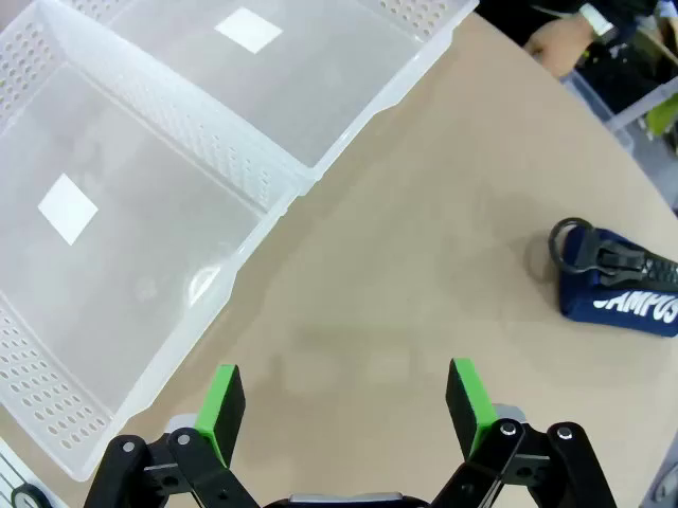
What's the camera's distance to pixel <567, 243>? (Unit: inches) 11.7 inches.
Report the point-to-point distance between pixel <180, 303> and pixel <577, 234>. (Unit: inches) 12.4 inches.
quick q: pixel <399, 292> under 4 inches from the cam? No.
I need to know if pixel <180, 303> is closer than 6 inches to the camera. No.
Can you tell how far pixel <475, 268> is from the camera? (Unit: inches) 11.2 inches.
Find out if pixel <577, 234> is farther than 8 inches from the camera Yes.
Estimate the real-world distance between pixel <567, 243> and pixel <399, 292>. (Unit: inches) 6.5 inches.
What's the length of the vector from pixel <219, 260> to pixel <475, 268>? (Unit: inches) 7.4 inches.
